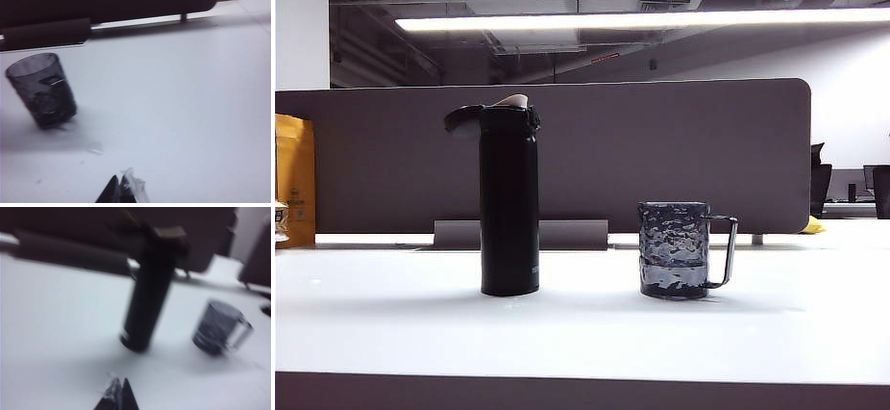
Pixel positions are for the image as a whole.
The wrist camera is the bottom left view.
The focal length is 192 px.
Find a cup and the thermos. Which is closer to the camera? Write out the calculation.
Cup: pixel (216, 327), depth ≈ 39.9 cm
Thermos: pixel (148, 298), depth ≈ 31.5 cm
Compare the depths: 31.5 < 39.9
Answer: thermos
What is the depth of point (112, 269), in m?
0.713
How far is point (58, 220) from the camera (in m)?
0.618
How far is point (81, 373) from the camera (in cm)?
29.1
